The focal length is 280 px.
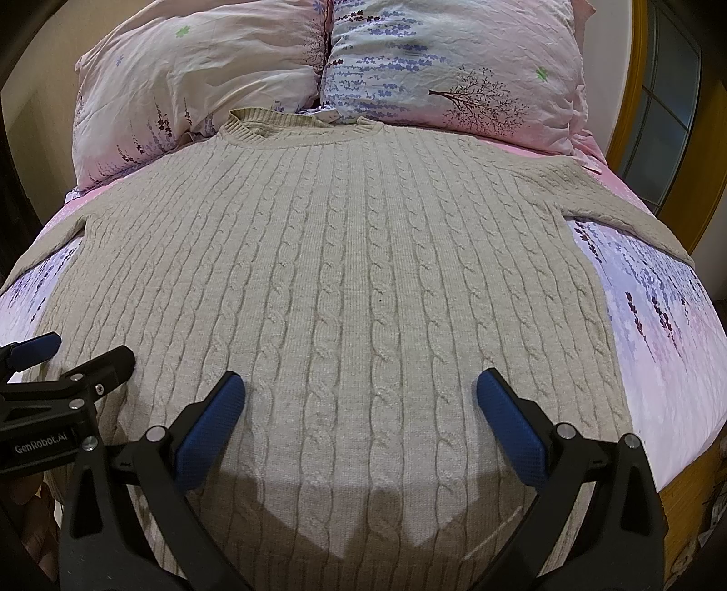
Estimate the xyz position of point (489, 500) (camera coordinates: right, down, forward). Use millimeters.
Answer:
(48, 78, 78)

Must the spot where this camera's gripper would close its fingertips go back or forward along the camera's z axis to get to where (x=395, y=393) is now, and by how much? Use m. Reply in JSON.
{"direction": "back", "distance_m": 0.020}

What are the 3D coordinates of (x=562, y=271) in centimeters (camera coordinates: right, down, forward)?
(13.0, -1.7, 14.8)

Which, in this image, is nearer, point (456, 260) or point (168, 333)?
point (168, 333)

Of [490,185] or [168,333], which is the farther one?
[490,185]

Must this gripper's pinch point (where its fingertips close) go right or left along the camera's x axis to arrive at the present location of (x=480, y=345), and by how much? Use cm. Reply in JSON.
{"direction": "right", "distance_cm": 5.4}

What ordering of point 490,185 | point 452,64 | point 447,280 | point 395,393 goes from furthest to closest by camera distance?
point 452,64 → point 490,185 → point 447,280 → point 395,393

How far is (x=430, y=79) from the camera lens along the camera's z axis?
0.895 feet

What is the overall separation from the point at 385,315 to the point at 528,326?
7.6 cm

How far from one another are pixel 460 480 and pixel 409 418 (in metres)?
0.03

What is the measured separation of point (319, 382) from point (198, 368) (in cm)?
6.0

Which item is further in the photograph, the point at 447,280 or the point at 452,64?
the point at 452,64

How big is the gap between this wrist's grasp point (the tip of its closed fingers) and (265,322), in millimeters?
54

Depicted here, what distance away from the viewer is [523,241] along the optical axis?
0.554 feet

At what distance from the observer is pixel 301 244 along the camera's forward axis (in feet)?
0.55

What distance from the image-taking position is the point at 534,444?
2.41 inches

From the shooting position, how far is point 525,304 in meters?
0.14

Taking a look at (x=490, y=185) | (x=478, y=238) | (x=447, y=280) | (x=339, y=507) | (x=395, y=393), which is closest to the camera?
(x=339, y=507)

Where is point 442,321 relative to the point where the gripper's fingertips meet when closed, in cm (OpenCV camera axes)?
(3.7, -2.5, 0.2)

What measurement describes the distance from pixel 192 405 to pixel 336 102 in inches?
15.27

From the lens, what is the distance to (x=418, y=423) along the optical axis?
0.330 feet

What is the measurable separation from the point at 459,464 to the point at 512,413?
31 millimetres

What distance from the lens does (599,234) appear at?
0.639 feet

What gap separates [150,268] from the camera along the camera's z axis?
0.16 m

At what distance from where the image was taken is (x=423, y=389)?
11.0 cm

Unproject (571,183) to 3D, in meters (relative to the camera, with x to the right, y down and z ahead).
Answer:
(0.244, -0.133, 0.239)

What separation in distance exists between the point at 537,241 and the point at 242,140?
13.57 inches
